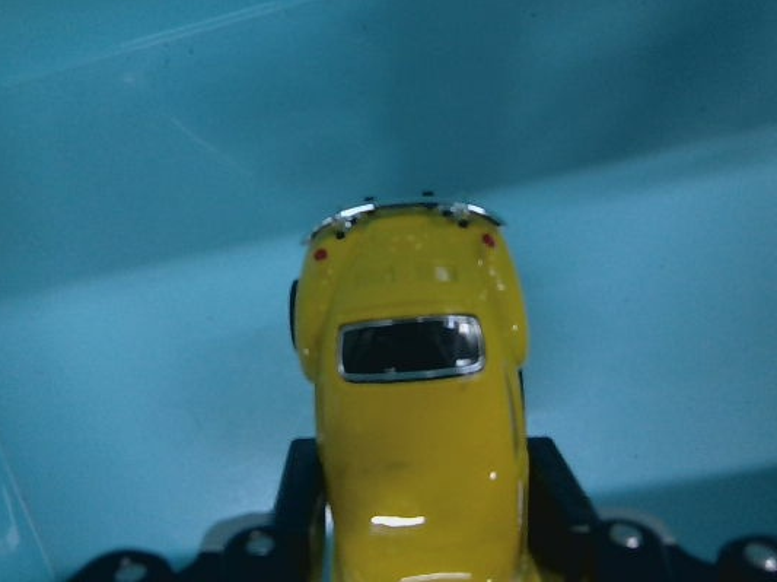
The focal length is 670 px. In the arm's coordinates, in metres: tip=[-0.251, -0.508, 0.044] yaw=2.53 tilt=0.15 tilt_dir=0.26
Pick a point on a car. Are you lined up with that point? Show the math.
Car: at (411, 393)
Going straight down, the gripper lands at: (426, 405)
Offset right in the image ~ -0.002 m
Offset up in the image ~ 0.035 m
Image right, in the arm's axes = (cos(yaw), sin(yaw)) = (cos(2.53), sin(2.53)) = (-0.819, 0.574)
Image up, in the arm's axes = (-sin(yaw), cos(yaw)) = (-0.574, -0.819)
Move = offset right * image right + offset up * image up = -0.002 * (-0.819, 0.574) + 0.035 * (-0.574, -0.819) = (-0.018, -0.030) m
New position = tip + move = (-0.251, -0.508) + (-0.018, -0.030) = (-0.269, -0.538) m
Distance to move = sqrt((-0.018)**2 + (-0.030)**2) = 0.035 m
Lined up (within 0.02 m)? 0.035 >= 0.02, so no
